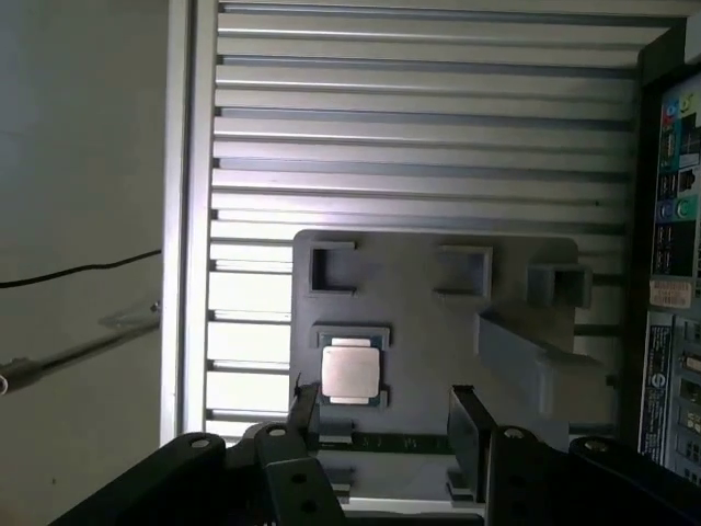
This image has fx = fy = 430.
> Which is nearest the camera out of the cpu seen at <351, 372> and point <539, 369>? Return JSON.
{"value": "point <539, 369>"}
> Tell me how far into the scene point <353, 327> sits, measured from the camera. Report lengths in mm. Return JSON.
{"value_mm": 322}
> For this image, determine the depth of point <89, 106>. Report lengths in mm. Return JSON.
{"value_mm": 1139}
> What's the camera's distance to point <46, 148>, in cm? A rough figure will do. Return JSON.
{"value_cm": 115}
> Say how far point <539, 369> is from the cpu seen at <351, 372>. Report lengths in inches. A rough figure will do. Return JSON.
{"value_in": 6}
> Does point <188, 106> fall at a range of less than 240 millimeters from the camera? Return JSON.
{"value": false}
